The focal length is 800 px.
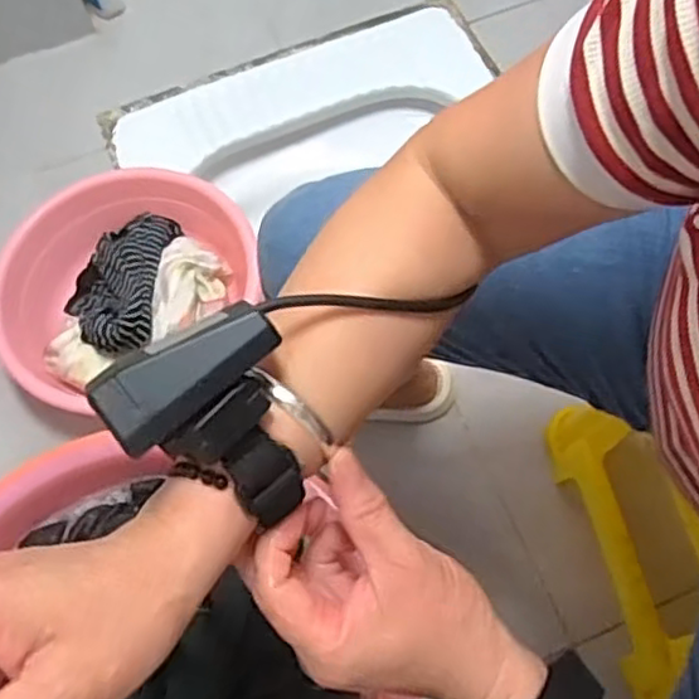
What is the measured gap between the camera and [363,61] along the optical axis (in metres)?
1.10

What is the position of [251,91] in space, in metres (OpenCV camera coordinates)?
(-0.138, -0.365, 1.084)

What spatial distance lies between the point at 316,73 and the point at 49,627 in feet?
3.11

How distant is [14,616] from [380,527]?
0.14m

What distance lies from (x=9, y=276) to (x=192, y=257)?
207 millimetres

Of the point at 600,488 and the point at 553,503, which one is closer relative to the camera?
the point at 600,488

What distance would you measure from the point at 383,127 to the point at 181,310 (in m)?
0.45

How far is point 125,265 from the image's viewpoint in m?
0.91

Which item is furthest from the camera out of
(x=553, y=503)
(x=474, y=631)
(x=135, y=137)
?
(x=135, y=137)

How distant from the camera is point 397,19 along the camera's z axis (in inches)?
44.56

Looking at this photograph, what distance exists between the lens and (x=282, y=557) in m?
0.34

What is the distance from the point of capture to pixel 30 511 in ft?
1.96

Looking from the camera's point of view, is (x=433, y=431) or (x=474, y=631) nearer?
(x=474, y=631)

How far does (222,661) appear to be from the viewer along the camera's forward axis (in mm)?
551

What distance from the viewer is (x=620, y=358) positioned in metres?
0.52

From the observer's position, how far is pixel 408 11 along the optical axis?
1.14m

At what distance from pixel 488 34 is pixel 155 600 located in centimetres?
101.9

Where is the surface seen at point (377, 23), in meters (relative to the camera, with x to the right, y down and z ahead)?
(0.041, -0.488, 1.138)

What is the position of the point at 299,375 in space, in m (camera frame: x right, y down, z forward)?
(-0.021, 0.009, 0.333)

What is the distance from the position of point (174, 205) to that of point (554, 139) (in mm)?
741

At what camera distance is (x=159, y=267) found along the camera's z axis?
918mm

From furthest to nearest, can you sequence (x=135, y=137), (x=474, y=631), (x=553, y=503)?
(x=135, y=137) > (x=553, y=503) > (x=474, y=631)

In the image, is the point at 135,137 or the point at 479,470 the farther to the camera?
the point at 135,137
